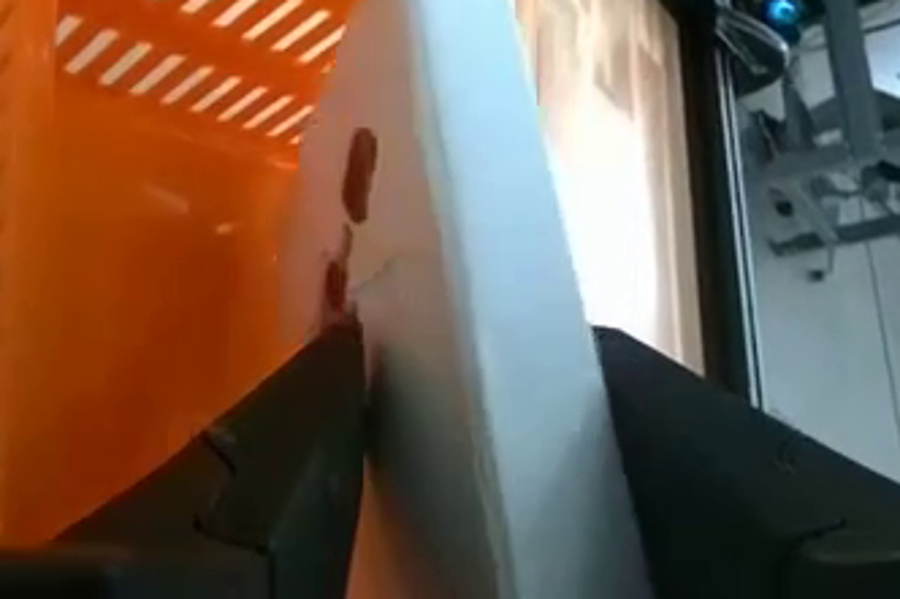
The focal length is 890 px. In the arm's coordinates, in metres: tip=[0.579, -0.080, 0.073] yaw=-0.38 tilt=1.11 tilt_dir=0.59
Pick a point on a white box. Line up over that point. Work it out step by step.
White box: pixel (475, 253)
Where the gripper would land: (127, 456)
Error right in the picture ≈ -0.022 m, ignoring height (the point only appears right of the landing spot because of the viewpoint)
Error up in the picture ≈ 0.003 m
Picture right, in the arm's axes = (cos(yaw), sin(yaw)) = (cos(-0.38), sin(-0.38)) = (0.929, -0.371)
Picture up, in the arm's axes = (-sin(yaw), cos(yaw)) = (0.371, 0.929)
Move = error right × picture right + error up × picture up = -0.022 × (0.929, -0.371) + 0.003 × (0.371, 0.929) = (-0.019, 0.011) m
New position = tip + move = (0.579, -0.080) + (-0.019, 0.011) = (0.560, -0.069) m
Distance to move = √((-0.019)² + 0.011²) = 0.022 m
Lined up already (within 0.02 m)? 0.022 ≥ 0.02, so no
